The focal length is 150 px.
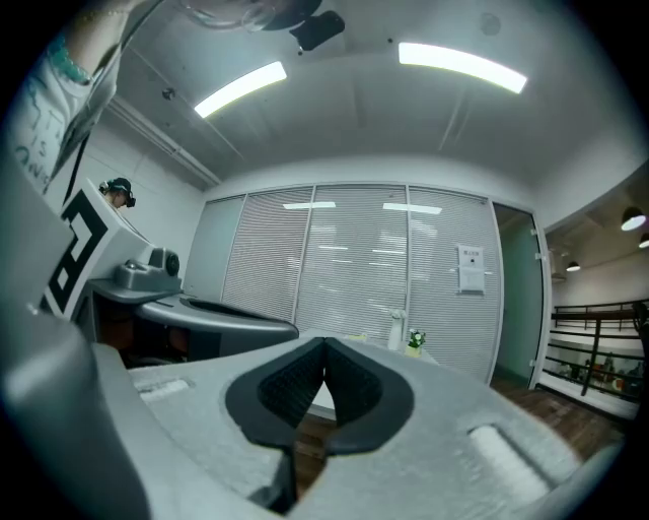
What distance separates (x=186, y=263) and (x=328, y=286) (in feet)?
8.638

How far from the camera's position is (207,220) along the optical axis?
2.285 m

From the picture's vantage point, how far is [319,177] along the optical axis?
1.900 m

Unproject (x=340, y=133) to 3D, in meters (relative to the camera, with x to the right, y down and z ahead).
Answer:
(0.205, -2.037, 2.025)

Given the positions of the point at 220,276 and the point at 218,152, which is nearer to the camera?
the point at 220,276

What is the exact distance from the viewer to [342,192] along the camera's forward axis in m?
1.794

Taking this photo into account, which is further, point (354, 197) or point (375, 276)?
point (354, 197)

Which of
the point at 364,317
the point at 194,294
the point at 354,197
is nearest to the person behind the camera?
the point at 364,317

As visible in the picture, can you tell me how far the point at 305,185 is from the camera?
189.9 centimetres

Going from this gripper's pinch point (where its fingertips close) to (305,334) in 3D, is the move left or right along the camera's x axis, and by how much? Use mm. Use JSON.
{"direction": "left", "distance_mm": 182}

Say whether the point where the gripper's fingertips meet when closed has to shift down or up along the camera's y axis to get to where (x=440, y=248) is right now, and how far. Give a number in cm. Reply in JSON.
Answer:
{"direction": "up", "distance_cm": 18.7}

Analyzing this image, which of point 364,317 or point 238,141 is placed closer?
point 364,317

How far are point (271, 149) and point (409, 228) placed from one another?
8.550ft

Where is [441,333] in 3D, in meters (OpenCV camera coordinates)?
(1.134, 0.721, 1.226)

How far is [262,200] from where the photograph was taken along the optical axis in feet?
6.767

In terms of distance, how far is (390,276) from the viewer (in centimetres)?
146.4

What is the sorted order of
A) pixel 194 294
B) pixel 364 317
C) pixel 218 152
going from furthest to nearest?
pixel 218 152
pixel 194 294
pixel 364 317

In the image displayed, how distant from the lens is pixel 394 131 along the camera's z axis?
183.3 centimetres

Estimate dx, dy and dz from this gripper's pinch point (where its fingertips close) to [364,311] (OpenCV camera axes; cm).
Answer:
(37.5, 44.5, 134.2)

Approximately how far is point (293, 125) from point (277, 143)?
462mm

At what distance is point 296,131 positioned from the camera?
213.2cm

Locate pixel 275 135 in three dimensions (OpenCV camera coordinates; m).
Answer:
(-0.922, -2.221, 2.185)

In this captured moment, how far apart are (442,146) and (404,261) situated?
5.968ft

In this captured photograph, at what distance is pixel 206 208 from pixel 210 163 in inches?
39.58

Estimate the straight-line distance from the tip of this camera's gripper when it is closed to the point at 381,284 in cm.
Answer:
148.0

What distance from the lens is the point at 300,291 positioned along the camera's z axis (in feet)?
5.352

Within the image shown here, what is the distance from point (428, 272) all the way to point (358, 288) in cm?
74.1
